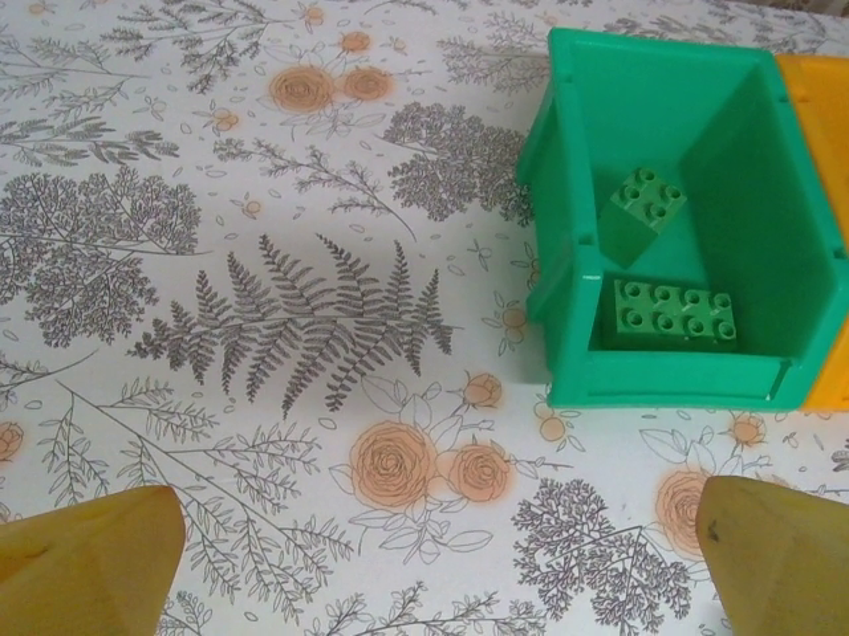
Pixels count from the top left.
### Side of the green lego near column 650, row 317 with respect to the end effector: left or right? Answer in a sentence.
Measured against the claw, the green lego near column 650, row 317 lies right.

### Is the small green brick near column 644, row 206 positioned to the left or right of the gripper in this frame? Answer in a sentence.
To bring the tool in line with the small green brick near column 644, row 206, nudge it right.

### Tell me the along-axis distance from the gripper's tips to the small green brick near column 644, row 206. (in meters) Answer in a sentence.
The along-axis distance from the fingertips to the small green brick near column 644, row 206 works out to 0.194 m.

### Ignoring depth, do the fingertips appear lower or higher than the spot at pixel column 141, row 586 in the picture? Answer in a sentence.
In the picture, the fingertips appear higher than the spot at pixel column 141, row 586.

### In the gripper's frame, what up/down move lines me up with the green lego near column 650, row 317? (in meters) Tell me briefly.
You'd move 0.042 m down.

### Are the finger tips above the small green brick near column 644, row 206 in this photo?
No.

